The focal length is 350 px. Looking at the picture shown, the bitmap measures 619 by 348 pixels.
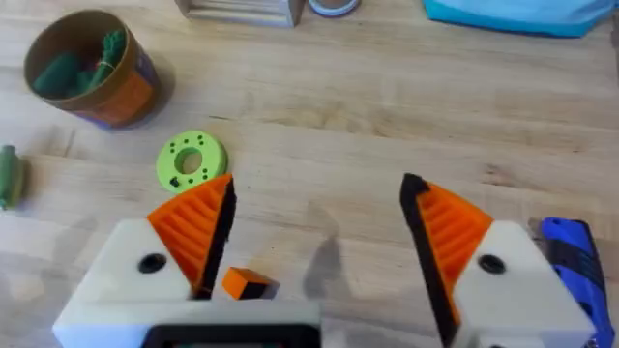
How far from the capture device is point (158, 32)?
1.851 ft

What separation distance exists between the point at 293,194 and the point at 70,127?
35.4 centimetres

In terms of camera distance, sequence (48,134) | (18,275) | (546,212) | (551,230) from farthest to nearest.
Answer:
1. (48,134)
2. (18,275)
3. (546,212)
4. (551,230)

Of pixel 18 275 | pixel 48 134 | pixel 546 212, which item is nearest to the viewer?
pixel 546 212

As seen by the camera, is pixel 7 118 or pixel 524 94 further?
pixel 7 118

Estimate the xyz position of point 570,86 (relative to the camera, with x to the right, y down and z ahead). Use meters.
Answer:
(0.329, -0.105, 0.453)

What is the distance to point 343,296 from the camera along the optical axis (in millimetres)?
399

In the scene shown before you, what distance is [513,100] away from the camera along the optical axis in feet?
1.495

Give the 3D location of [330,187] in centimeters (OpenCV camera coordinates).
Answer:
(2.1, 2.3, 44.5)

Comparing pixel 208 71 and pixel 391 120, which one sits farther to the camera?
pixel 208 71

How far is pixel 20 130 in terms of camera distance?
0.530 metres

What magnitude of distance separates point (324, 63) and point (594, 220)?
1.253 feet

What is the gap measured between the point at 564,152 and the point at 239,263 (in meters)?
0.413

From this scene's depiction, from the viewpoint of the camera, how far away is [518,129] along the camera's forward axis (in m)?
0.442

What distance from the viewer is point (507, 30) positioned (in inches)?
19.29

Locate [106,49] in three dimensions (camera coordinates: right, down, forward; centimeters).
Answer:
(-26.4, -15.1, 45.0)

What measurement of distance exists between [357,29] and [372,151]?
195 millimetres

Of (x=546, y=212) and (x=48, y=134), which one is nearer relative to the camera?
(x=546, y=212)

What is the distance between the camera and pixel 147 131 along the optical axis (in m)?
0.503

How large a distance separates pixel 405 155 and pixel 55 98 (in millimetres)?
447

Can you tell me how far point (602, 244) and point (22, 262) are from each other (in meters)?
0.697

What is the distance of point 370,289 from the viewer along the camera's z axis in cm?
39.9

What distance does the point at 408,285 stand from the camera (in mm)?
396
